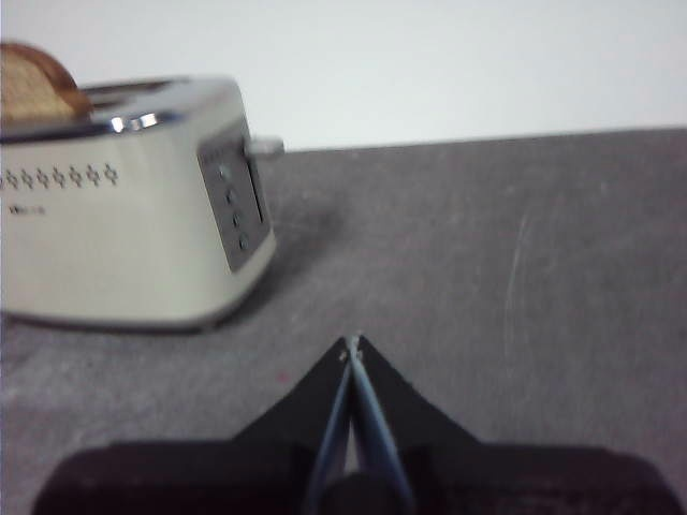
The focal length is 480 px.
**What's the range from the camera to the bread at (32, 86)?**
33.3 centimetres

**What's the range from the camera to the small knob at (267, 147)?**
39.0 centimetres

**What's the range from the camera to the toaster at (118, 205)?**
33.3 centimetres

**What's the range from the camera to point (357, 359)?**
11.3 centimetres

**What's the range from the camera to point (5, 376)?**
38.4 centimetres

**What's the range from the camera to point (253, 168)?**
41.5 centimetres

